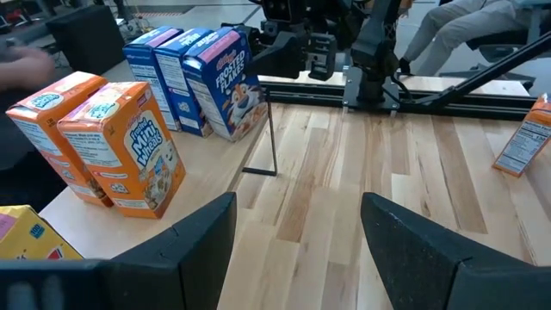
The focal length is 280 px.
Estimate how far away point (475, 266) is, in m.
0.055
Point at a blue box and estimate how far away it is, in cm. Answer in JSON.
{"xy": [228, 93], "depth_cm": 33.0}
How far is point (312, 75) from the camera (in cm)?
38.7
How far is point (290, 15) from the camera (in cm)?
36.1
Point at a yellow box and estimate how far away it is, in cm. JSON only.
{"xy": [31, 241], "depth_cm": 15.4}
